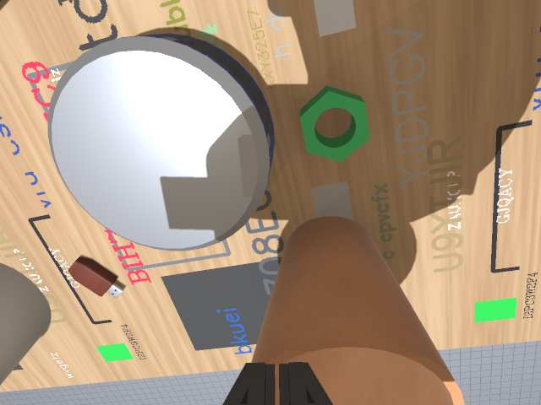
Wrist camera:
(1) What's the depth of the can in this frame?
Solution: 12.7cm
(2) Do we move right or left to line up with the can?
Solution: Left
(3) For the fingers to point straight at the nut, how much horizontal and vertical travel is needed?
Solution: 2.9cm to the right and 3.7cm up
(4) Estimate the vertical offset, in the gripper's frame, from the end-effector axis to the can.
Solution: 4.2cm up
